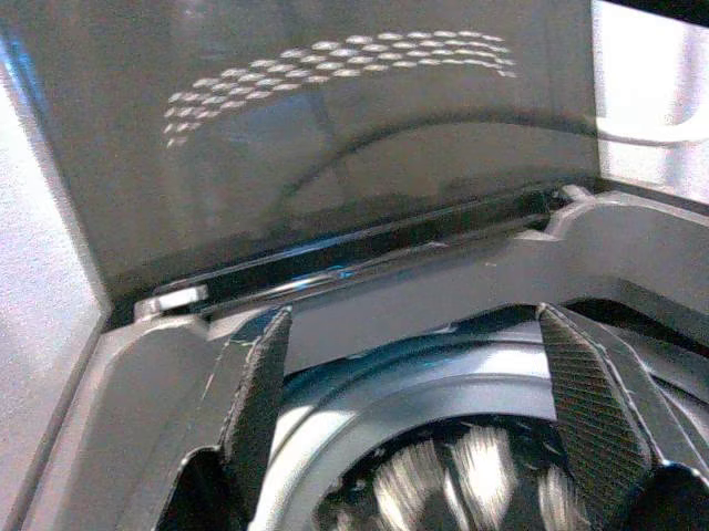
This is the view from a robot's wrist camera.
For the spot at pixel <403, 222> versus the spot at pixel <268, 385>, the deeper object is the spot at pixel <403, 222>.
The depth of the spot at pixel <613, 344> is 84 mm.
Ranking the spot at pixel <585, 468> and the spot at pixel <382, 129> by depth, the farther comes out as the spot at pixel <382, 129>.
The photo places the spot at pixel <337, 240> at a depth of 339 mm.
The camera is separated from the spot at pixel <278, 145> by 319 mm.
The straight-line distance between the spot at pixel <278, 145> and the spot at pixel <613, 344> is 276 mm.
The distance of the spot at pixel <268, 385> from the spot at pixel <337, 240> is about 252 mm.
